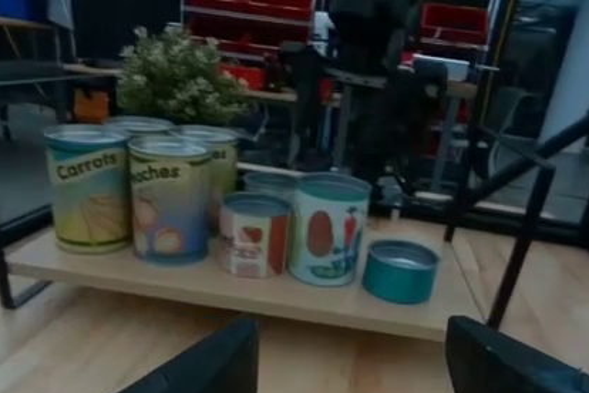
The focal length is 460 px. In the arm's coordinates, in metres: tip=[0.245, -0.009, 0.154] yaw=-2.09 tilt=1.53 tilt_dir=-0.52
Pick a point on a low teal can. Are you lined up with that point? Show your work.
Low teal can: pixel (401, 271)
Where the gripper would land if lowered vertically: below the image
Error right in the image ≈ 0.067 m
Error up in the image ≈ 0.251 m
Image right, in the arm's axes = (cos(yaw), sin(yaw)) = (cos(-2.09), sin(-2.09)) = (-0.496, -0.868)
Image up, in the arm's axes = (-sin(yaw), cos(yaw)) = (0.868, -0.496)
Move = error right × image right + error up × image up = 0.067 × (-0.496, -0.868) + 0.251 × (0.868, -0.496) = (0.185, -0.183) m
New position = tip + move = (0.245, -0.009) + (0.185, -0.183) = (0.430, -0.192) m
Length of the move = √(0.185² + (-0.183)²) = 0.260 m
Lined up (within 0.02 m)? 0.260 ≥ 0.02, so no
